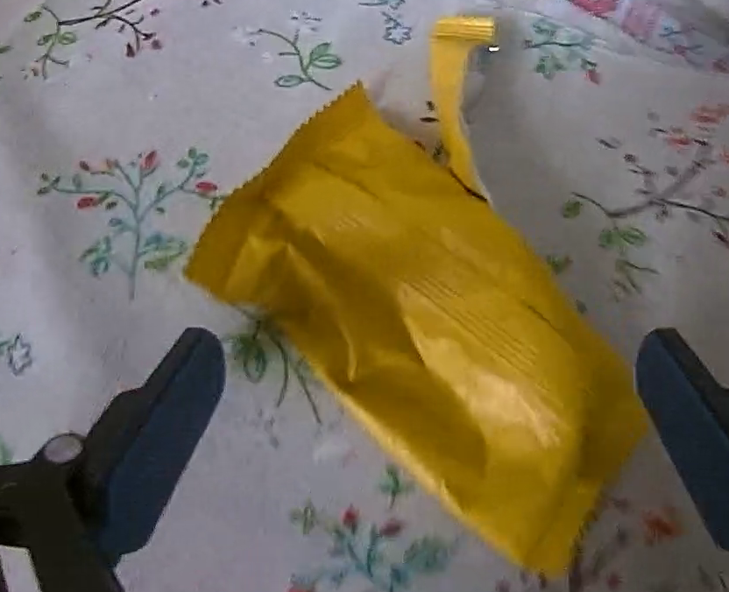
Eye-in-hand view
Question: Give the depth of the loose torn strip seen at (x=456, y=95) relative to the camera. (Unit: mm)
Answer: 135

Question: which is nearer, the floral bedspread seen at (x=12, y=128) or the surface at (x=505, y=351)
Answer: surface at (x=505, y=351)

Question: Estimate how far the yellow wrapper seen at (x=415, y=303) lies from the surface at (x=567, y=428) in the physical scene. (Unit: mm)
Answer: 45

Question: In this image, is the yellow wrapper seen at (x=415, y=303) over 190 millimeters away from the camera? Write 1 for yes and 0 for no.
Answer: 0

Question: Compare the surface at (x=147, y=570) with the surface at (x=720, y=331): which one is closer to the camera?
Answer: surface at (x=147, y=570)

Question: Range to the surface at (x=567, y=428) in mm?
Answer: 115

